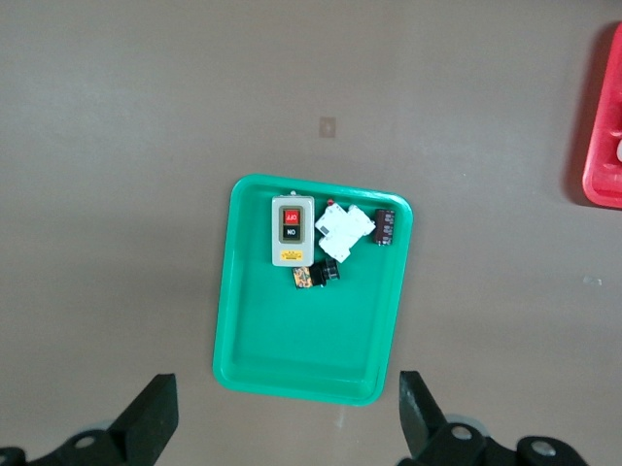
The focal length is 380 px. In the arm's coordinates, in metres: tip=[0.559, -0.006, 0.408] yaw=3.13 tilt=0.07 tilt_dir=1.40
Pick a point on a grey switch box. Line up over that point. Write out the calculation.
Grey switch box: at (293, 232)
Going straight down, the gripper lands at: (309, 241)
Offset right in the image: about -0.022 m
Offset up in the image: about 0.015 m
Image right, in the arm's axes = (cos(yaw), sin(yaw)) = (cos(3.13), sin(3.13)) = (-1.000, 0.012)
Image up, in the arm's axes = (-sin(yaw), cos(yaw)) = (-0.012, -1.000)
Move = offset right * image right + offset up * image up = -0.022 * (-1.000, 0.012) + 0.015 * (-0.012, -1.000) = (0.022, -0.015) m
Target = tip + move = (0.559, -0.006) + (0.022, -0.015) = (0.581, -0.021) m
Distance to move = sqrt(0.022^2 + (-0.015)^2) = 0.027 m
Lined up to begin with (within 0.02 m)? 0.027 >= 0.02, so no
